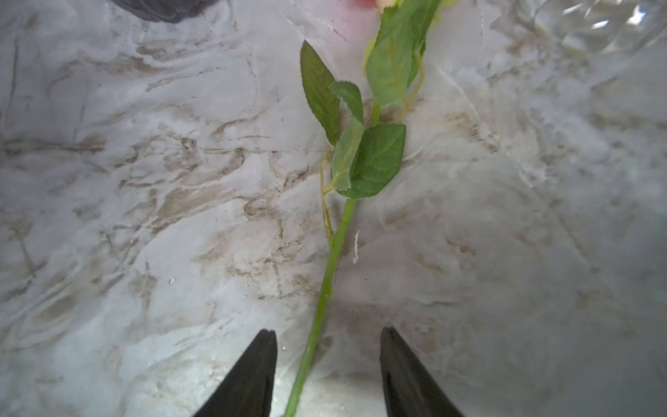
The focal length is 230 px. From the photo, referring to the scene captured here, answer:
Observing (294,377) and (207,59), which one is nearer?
(294,377)

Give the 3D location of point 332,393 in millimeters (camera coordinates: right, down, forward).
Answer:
(2, 91, 123)

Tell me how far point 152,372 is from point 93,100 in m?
0.17

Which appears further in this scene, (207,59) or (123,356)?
(207,59)

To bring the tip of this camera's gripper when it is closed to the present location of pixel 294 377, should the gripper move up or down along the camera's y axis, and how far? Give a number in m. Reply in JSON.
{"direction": "down", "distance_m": 0.034}

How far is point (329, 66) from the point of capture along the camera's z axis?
155mm

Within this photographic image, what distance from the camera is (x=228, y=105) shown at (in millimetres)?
157

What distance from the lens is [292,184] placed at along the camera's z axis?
144mm

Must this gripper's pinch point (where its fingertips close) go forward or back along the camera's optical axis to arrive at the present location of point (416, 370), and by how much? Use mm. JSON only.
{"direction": "back", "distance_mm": 25}

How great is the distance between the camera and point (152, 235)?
14.5 centimetres

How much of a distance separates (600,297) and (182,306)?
226 millimetres

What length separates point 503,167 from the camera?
0.14 meters

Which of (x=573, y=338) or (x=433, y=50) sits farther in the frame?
(x=433, y=50)

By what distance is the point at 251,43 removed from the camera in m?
0.16

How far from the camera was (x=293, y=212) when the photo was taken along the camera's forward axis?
5.54 inches

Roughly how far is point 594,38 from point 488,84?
0.198 ft

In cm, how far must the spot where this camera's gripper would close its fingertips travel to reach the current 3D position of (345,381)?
4.5

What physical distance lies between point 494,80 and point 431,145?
57 mm

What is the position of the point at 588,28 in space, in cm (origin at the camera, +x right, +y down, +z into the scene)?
(15.0, -9.6, 13.4)

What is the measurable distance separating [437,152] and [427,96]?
3.5 cm

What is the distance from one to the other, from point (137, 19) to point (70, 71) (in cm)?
6.0

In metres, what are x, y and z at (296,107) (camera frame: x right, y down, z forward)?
(-0.021, -0.061, 0.153)

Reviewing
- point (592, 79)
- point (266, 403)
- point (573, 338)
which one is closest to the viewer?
point (266, 403)

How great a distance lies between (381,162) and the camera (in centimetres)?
12.6

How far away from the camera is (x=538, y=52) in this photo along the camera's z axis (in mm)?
145

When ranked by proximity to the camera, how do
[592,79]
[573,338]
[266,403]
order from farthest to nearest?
[592,79] → [573,338] → [266,403]

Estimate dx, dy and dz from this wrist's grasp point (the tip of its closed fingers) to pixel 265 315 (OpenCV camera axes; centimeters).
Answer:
(-3.6, 0.6, 3.7)
